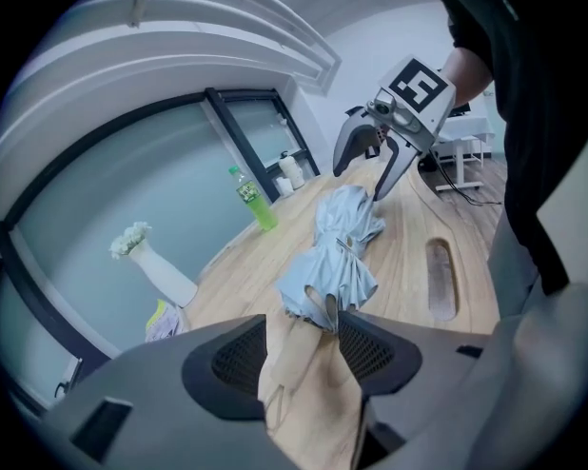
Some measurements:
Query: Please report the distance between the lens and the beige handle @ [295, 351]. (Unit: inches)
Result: 5.6 in
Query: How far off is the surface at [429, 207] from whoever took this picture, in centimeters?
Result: 20.0 cm
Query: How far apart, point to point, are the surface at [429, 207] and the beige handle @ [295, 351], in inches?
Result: 12.5 in
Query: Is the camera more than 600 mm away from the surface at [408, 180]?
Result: No
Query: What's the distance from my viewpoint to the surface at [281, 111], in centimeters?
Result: 141.1 cm
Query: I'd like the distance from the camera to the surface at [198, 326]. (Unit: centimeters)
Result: 26.7 cm
